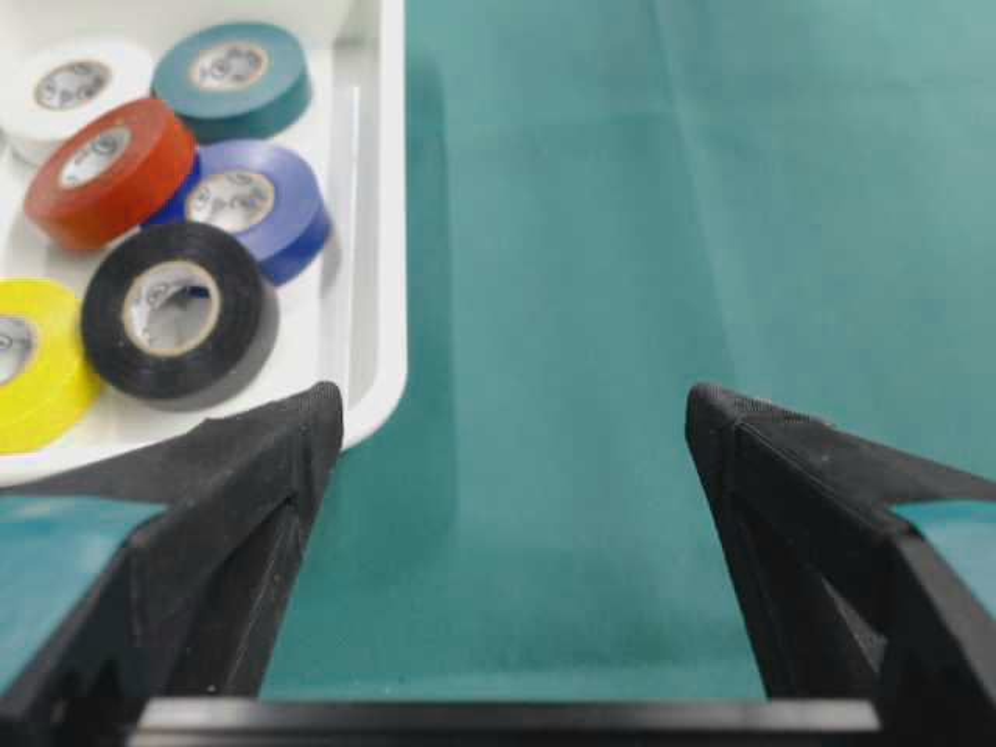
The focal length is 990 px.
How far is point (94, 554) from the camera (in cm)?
9.3
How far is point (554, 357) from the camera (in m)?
0.379
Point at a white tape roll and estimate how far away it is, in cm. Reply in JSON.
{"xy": [73, 81], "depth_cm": 46.6}
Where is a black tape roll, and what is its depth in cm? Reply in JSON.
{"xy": [164, 358], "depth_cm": 35.9}
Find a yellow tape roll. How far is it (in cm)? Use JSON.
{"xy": [50, 385], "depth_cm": 36.2}
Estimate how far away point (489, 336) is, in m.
0.387
